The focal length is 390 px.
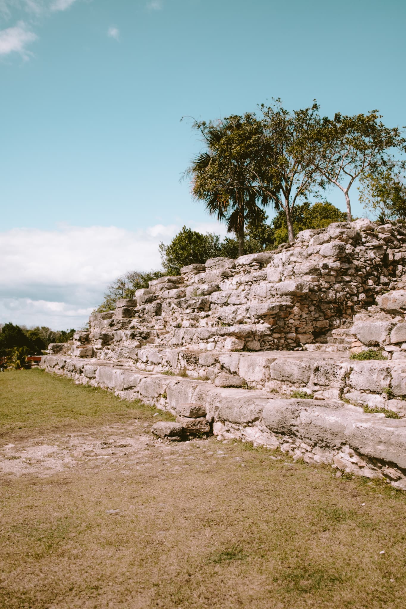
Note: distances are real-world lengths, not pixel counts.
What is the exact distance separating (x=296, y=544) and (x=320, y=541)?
0.18 metres

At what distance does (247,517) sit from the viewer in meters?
3.11

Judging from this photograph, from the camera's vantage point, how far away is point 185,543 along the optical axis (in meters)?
2.79

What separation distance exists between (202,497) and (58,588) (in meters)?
1.45

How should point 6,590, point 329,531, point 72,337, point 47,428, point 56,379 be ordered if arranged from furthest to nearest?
point 72,337 > point 56,379 > point 47,428 > point 329,531 > point 6,590

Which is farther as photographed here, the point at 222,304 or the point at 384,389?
the point at 222,304

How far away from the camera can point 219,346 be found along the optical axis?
8.49m

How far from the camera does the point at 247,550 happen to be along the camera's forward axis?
267 centimetres

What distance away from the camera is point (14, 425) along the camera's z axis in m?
6.64

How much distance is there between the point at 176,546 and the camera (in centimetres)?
275

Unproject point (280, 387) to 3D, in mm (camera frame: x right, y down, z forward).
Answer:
(1187, 1271, 5996)

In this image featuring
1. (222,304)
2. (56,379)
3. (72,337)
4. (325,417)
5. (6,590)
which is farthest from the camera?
(72,337)

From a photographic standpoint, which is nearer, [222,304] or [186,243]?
[222,304]

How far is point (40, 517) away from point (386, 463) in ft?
9.96

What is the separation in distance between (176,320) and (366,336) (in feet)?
19.9

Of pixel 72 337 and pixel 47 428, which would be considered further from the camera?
pixel 72 337

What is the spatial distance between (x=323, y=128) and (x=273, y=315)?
1362cm

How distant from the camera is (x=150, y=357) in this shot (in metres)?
9.98

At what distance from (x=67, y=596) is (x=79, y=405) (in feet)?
20.9

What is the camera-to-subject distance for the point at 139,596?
7.45 feet

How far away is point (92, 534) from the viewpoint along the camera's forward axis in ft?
9.58

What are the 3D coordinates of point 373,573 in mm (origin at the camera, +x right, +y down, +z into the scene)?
(1053, 1660, 2414)

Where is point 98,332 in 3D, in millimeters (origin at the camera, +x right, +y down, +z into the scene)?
(-3873, 1018, 14453)
